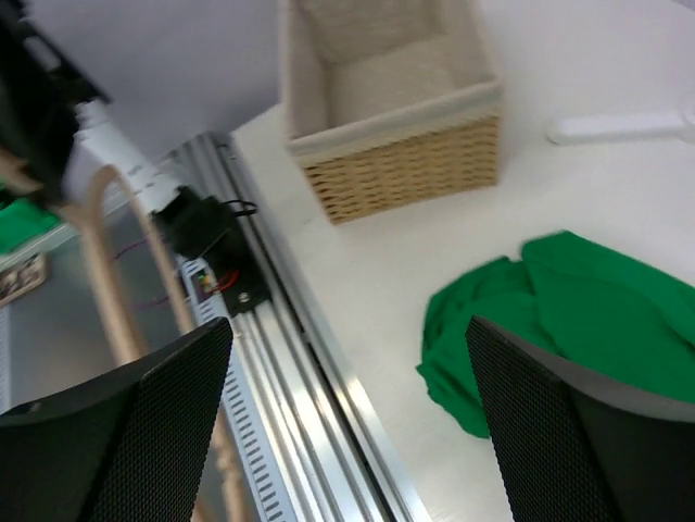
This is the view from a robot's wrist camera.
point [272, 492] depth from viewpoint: 19.2 inches
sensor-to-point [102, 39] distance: 24.9 inches
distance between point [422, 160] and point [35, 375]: 27.0 inches
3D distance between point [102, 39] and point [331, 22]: 14.0 inches
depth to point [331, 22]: 27.6 inches
